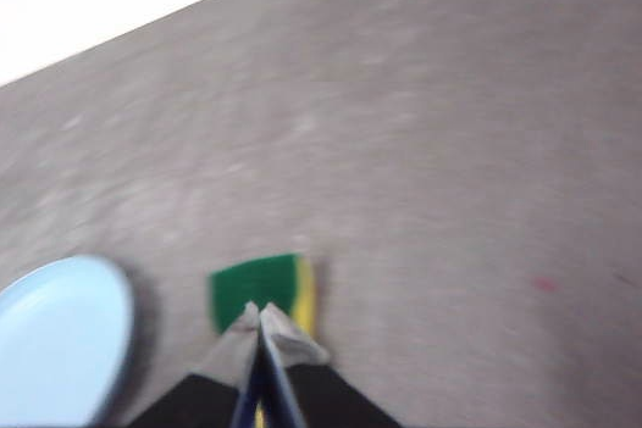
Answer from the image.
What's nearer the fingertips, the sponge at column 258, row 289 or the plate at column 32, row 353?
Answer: The sponge is closer.
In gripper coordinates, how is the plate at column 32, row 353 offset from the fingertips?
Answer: The TCP reaches the plate at column 32, row 353 after a tool-frame translation of 0.189 m left, 0.200 m down and 0.273 m forward.
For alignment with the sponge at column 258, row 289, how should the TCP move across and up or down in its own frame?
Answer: It's 0.001 m left and 0.096 m down in the gripper's frame.
